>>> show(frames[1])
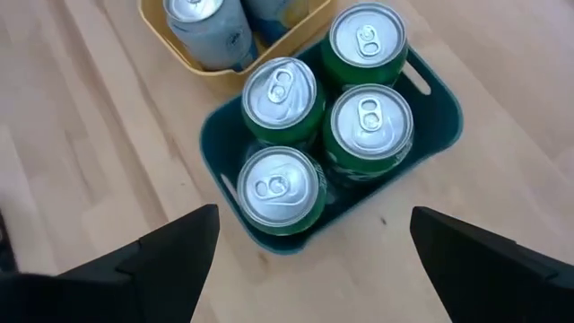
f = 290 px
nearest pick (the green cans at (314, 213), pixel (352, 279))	The green cans at (314, 213).
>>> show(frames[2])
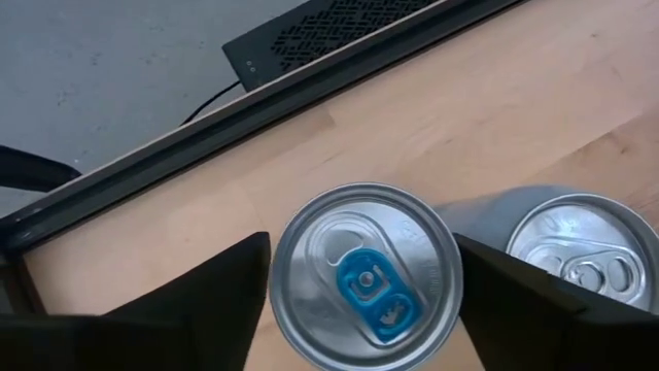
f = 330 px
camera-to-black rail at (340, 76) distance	227 millimeters.
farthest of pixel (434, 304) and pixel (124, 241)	Pixel (124, 241).
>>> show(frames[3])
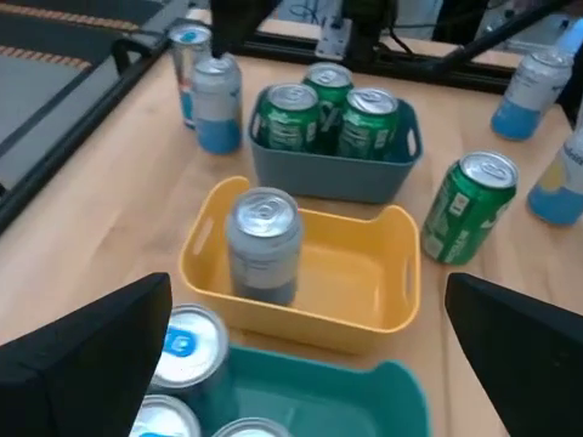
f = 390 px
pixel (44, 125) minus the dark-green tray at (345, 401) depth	1727 millimeters.
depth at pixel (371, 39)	695 millimeters.
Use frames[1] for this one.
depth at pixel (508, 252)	69 millimeters.
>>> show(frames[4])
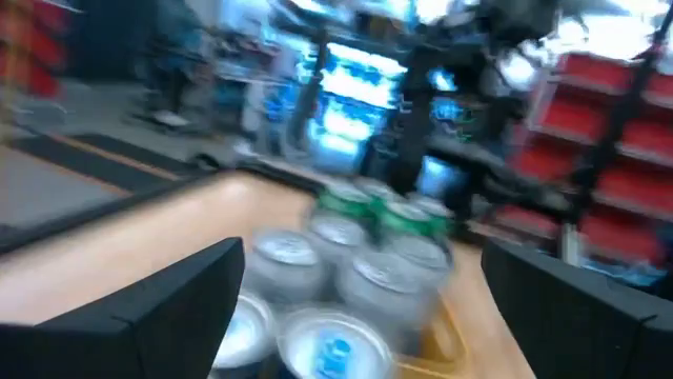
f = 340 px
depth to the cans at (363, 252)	293 millimeters.
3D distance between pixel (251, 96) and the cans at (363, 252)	3900 millimeters.
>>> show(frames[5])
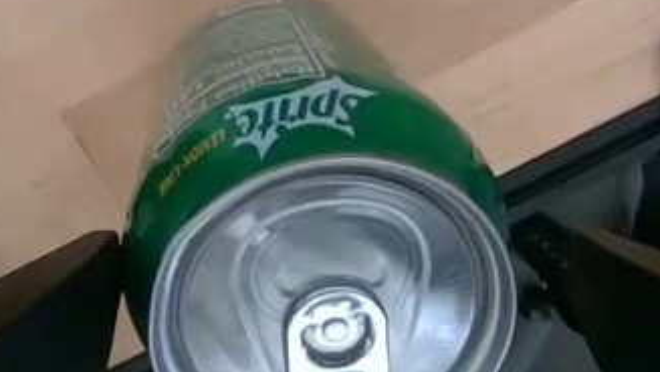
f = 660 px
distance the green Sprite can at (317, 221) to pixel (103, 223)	149 millimeters.
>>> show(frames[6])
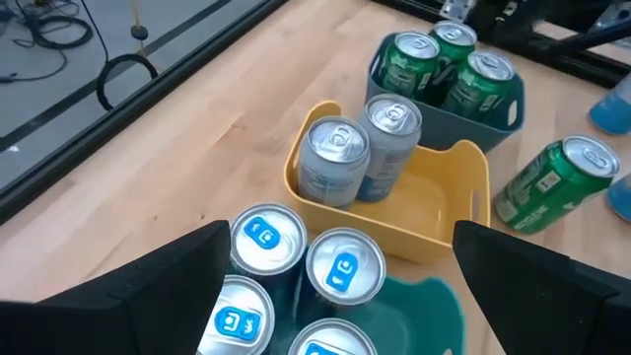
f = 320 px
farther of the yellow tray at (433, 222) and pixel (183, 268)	The yellow tray at (433, 222).
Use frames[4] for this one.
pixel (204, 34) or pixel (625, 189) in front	Pixel (625, 189).
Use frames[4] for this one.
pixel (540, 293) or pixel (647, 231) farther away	Pixel (647, 231).
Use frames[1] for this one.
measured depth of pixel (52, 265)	333 millimeters.
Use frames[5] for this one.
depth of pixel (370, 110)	96 millimeters.
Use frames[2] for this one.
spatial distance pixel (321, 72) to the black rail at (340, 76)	13 millimeters.
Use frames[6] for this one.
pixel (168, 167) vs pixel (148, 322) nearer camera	Pixel (148, 322).
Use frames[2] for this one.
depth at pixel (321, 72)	225 millimeters.
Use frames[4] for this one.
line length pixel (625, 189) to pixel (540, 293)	3390 millimeters.
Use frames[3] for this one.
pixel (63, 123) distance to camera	2085 millimeters.
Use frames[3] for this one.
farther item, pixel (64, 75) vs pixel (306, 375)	Pixel (64, 75).
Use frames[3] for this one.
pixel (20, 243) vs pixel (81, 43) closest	Pixel (20, 243).
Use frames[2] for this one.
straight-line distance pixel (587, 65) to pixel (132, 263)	349 millimeters.
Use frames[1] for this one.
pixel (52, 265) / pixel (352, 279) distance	340 millimeters.
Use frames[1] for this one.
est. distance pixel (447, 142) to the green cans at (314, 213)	132 millimeters.
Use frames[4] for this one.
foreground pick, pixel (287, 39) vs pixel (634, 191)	Pixel (634, 191).
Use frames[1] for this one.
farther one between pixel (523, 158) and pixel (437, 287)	Pixel (523, 158).
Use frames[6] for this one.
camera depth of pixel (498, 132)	380 millimeters.
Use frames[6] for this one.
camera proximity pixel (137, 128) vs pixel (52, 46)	Pixel (137, 128).
